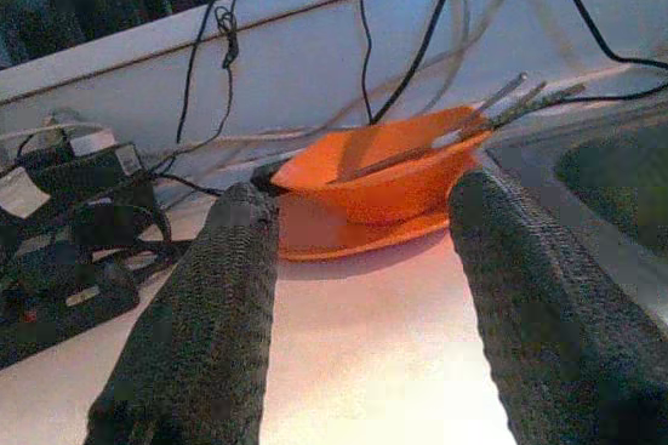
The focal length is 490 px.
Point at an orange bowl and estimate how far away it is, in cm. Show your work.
Location: (393, 194)
Edges: (295, 191), (471, 155)
Span in the image = sqrt((471 - 295)^2 + (191 - 155)^2) = 180 px
Physical span: about 13.3 cm
Distance = focal length * physical span / span in the image = 490 * 13.3 / 180 = 36.2 cm
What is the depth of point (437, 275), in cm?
30.7
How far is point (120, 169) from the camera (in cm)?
56.1
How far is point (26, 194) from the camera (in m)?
0.51
